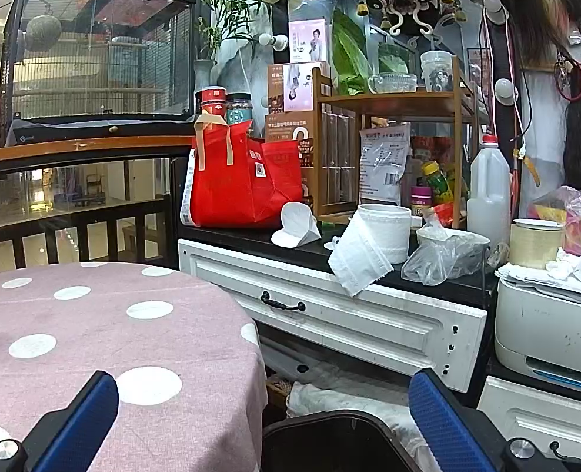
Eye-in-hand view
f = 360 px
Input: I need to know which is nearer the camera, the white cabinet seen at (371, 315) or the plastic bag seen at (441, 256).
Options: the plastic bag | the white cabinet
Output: the plastic bag
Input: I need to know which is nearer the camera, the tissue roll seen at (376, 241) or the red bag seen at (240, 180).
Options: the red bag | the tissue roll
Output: the tissue roll
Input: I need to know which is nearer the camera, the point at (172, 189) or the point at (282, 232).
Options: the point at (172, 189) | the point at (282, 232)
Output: the point at (282, 232)
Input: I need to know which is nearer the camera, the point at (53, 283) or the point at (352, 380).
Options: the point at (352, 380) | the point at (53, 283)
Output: the point at (53, 283)
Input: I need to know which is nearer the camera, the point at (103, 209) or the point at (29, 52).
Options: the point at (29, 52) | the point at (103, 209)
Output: the point at (29, 52)
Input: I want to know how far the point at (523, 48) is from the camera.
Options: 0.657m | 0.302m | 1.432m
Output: 0.657m
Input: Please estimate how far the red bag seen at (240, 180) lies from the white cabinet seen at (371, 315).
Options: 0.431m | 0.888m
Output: 0.431m
